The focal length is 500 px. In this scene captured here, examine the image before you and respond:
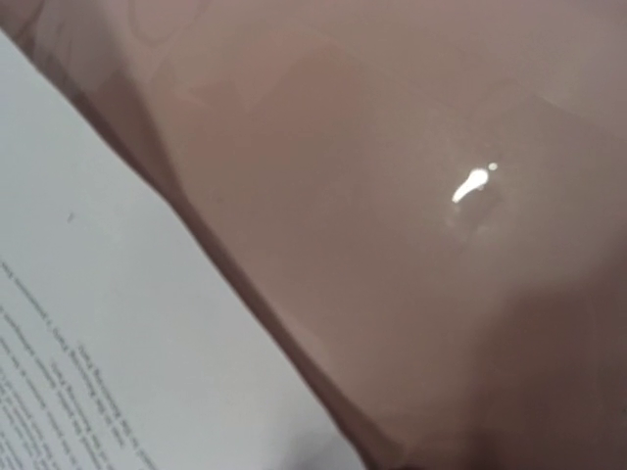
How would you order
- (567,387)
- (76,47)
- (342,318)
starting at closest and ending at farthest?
(567,387)
(342,318)
(76,47)

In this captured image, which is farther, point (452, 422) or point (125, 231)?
point (125, 231)

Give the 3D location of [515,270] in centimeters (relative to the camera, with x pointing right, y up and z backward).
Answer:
(4.0, -0.7, -9.2)

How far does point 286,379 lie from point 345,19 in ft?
0.275

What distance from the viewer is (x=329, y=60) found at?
112 millimetres

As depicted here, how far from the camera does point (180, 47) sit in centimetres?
13.2

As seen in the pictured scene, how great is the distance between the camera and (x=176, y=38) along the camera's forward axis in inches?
5.24

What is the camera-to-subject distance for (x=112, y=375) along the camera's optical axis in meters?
0.126

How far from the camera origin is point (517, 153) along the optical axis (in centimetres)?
9.4

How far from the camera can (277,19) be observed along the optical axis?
0.392 ft

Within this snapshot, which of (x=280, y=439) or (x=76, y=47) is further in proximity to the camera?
(x=76, y=47)

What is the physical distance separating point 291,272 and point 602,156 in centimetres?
6.9

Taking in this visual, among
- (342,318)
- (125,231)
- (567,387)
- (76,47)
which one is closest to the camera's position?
(567,387)

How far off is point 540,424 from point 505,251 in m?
0.034

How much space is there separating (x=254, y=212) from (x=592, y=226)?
0.073m

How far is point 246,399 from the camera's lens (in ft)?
0.355

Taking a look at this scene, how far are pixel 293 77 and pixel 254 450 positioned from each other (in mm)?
87

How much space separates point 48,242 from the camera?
141 millimetres

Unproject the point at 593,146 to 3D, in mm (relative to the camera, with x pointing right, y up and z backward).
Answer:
(55, 17, -88)

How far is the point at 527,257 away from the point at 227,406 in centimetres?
7.2

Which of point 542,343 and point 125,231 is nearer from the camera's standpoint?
point 542,343

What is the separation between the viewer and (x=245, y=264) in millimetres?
117

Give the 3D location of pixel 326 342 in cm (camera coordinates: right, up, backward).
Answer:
(0.4, -2.3, -10.6)
